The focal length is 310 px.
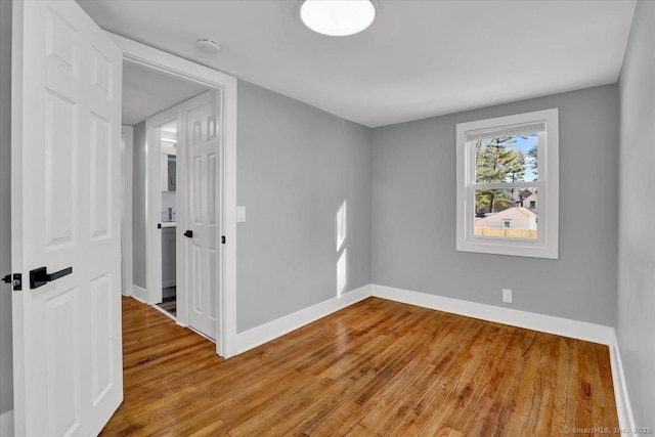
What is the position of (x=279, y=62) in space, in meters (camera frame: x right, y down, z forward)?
(-0.36, -1.18, 2.38)

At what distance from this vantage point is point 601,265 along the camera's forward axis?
281cm

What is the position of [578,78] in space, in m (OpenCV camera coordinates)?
(2.10, -1.17, 2.63)

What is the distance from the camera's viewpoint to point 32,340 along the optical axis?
122 centimetres

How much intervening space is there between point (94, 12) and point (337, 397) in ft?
8.92

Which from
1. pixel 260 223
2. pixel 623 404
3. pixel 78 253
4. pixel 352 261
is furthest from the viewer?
pixel 352 261

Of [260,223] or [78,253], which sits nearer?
[78,253]

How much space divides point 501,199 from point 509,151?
0.50 meters

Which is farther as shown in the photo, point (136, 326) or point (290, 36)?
point (136, 326)

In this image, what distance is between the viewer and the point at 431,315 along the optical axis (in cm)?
360

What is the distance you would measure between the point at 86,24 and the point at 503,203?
3.67 metres

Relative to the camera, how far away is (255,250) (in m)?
2.86

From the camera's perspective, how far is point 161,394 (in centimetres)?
208

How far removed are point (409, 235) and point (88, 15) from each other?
3.55 metres

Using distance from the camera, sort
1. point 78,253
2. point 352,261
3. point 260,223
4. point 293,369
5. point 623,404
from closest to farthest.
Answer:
point 78,253, point 623,404, point 293,369, point 260,223, point 352,261

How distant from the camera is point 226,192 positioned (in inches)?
102

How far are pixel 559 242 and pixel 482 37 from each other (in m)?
2.10

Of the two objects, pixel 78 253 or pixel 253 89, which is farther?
pixel 253 89

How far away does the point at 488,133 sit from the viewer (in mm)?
3432

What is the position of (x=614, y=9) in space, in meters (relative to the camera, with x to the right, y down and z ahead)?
(1.57, -1.14, 1.72)

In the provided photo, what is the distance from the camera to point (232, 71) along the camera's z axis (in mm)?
2521

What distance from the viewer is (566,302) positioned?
2.99 meters

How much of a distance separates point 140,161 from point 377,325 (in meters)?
3.53
